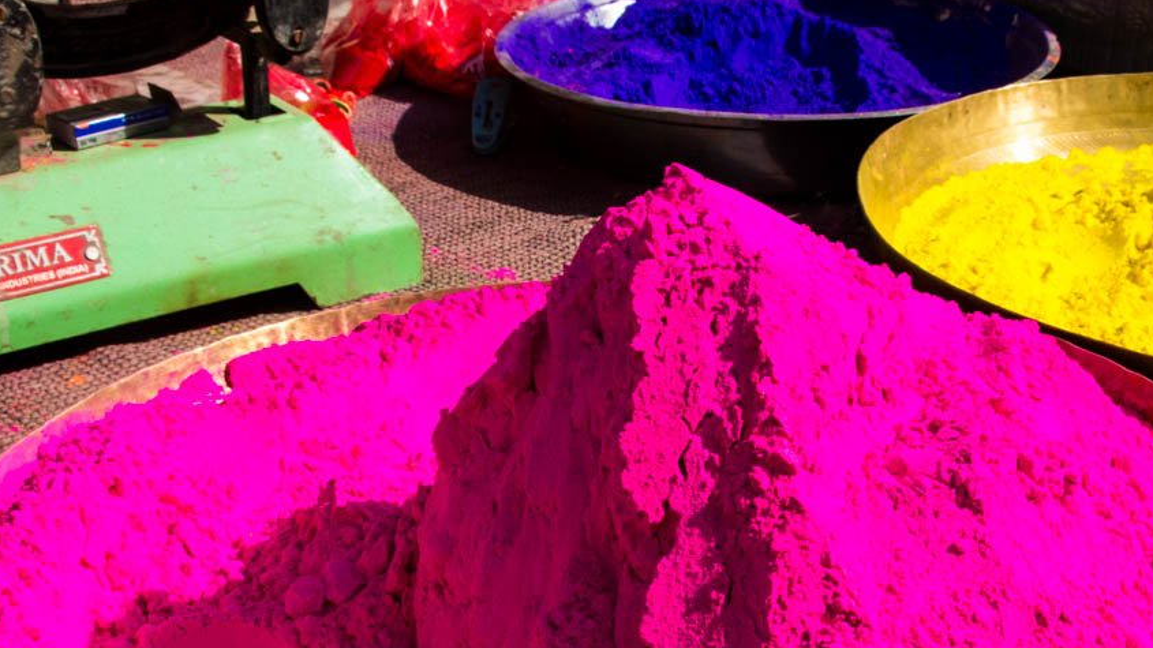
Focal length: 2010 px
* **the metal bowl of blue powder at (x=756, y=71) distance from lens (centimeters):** 110.7
